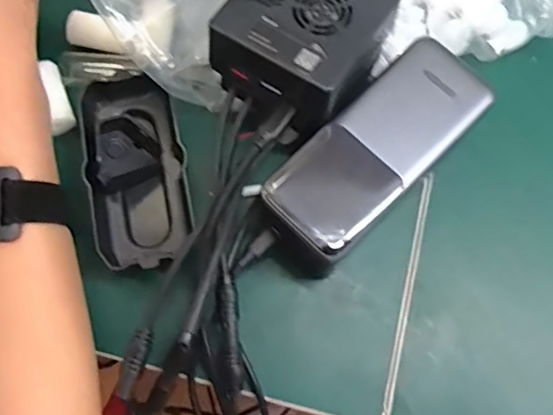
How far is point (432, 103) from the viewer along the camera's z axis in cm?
30.9

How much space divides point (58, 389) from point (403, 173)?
0.641 feet

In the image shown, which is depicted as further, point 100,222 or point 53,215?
point 100,222

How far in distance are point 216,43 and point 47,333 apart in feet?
0.545

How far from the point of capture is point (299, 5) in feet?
0.976

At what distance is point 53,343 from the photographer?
0.883 ft

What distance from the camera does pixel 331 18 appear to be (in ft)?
0.968

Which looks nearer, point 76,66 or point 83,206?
point 83,206

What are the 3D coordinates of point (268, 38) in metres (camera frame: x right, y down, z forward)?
(-0.004, -0.084, 0.291)

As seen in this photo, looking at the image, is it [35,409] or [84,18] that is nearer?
[35,409]

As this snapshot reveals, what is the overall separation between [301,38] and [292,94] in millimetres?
29

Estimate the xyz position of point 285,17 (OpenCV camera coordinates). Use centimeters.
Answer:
(0.4, -9.5, 29.5)

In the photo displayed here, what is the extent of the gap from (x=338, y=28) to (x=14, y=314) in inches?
8.13

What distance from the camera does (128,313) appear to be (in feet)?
1.054

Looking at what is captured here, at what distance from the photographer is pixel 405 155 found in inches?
11.93

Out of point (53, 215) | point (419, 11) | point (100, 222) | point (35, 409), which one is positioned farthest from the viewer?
point (419, 11)

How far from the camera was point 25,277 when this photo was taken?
270 millimetres

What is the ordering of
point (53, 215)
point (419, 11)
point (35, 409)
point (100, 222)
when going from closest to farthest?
point (35, 409), point (53, 215), point (100, 222), point (419, 11)

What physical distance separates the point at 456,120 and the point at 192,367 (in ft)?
0.619

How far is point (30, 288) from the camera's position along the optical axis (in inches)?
10.62

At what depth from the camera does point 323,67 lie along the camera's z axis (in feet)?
0.930

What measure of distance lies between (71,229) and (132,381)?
84mm

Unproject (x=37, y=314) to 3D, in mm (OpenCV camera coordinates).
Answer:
(-111, 50, 269)
